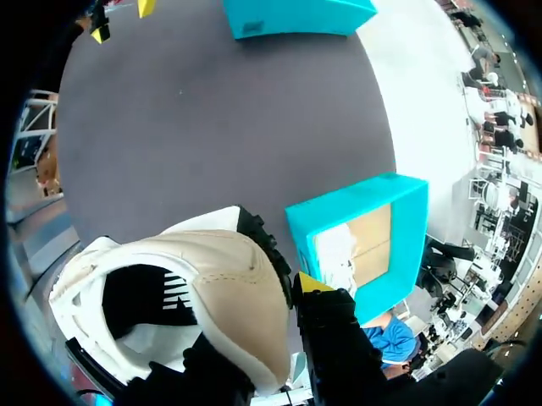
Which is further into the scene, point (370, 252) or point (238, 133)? Farther: point (370, 252)
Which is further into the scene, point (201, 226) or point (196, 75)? Farther: point (196, 75)
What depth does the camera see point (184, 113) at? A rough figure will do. I'd say 0.28 metres.
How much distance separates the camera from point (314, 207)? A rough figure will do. Roughly 0.34 metres.
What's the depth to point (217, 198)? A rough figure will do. Around 0.34 metres.
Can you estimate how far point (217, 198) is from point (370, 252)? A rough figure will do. Roughly 0.44 metres in a straight line.
